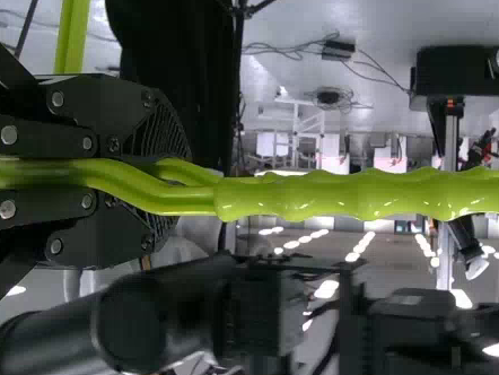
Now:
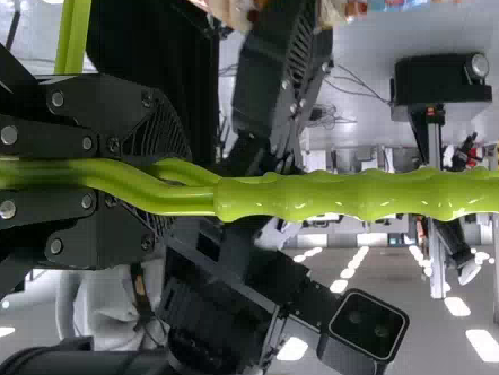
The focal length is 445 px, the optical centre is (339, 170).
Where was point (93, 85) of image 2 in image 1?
on the gripper
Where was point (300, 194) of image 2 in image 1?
moved
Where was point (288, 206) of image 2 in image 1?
moved
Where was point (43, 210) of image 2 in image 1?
on the gripper
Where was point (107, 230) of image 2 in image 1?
on the gripper
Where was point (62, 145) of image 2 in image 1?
on the gripper
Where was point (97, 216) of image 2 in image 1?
on the gripper
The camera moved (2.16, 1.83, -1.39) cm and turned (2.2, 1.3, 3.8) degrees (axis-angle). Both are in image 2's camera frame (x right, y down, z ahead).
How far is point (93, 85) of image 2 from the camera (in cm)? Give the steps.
Match in image 1: it moves with the camera, so can't triangulate
Depth ≈ 15.3 cm
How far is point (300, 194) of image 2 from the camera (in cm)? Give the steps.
Match in image 1: it moved, so can't triangulate
Depth ≈ 14.2 cm
